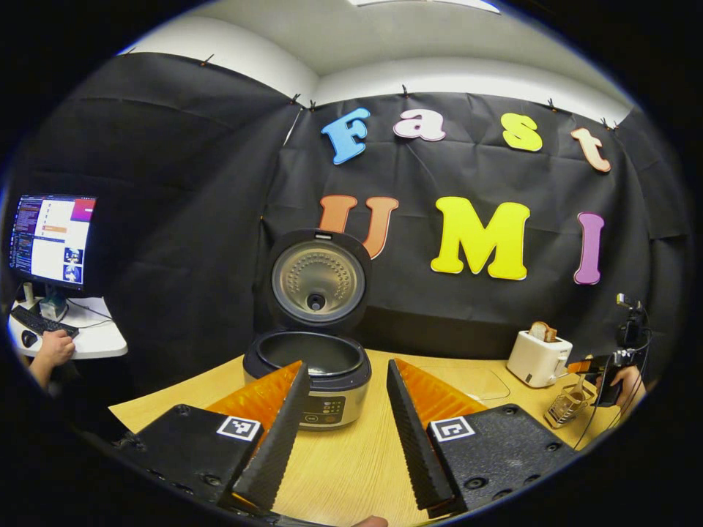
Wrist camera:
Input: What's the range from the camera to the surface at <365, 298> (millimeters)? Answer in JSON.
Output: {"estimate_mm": 487}
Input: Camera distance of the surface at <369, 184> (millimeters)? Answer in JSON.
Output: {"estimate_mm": 873}
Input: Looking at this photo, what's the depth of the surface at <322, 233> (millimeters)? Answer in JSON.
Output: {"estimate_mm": 436}
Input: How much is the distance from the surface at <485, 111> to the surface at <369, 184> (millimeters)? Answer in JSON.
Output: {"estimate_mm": 663}
